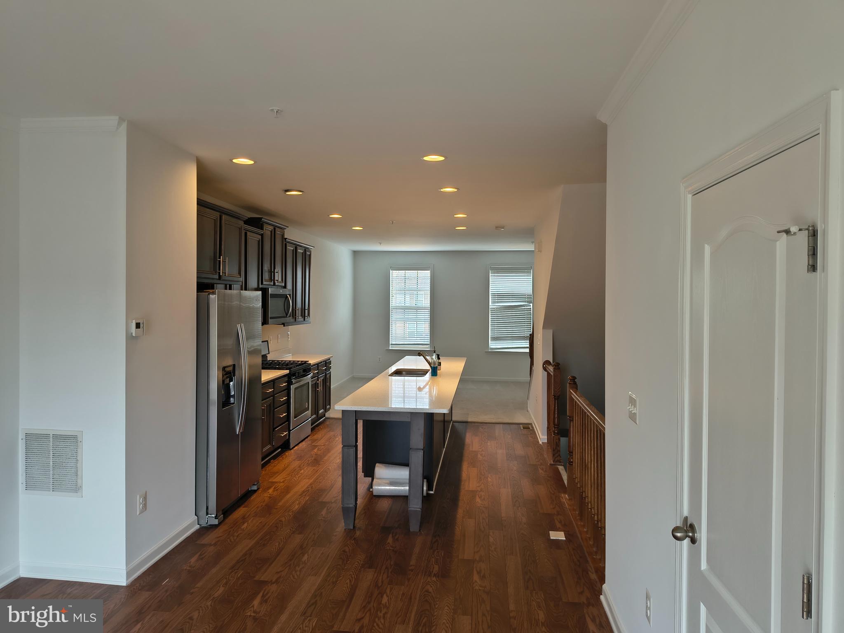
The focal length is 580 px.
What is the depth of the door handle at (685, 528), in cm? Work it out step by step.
Edge pixels: (684, 517), (694, 544)
Real size ≈ 9.9 cm
Size in the image = sqrt((694 - 684)^2 + (544 - 517)^2) = 29 px
Depth = focal length * real size / size in the image = 580 * 9.9 / 29 = 198.0 cm
